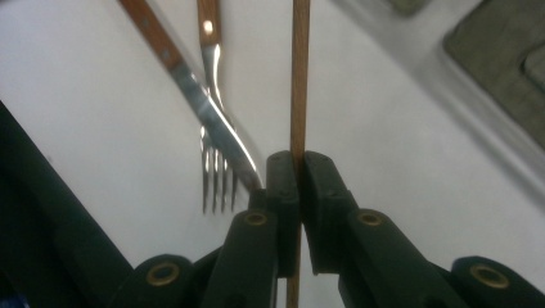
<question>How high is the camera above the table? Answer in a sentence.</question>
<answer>The camera is at 17.6cm.</answer>
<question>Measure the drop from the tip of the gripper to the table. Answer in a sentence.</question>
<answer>I'd estimate 6.4cm.</answer>
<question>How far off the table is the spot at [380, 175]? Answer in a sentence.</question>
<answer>It's 0.0cm up.</answer>
